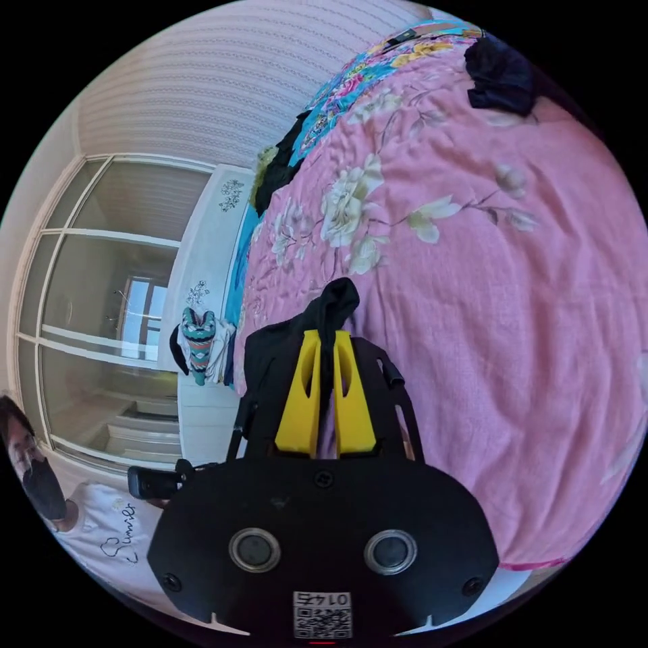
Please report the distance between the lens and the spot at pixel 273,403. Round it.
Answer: 0.07 m
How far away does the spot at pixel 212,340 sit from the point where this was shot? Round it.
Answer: 0.84 m
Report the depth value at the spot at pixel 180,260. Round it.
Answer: 1.13 m
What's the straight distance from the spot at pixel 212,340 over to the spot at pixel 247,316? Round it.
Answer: 0.28 m
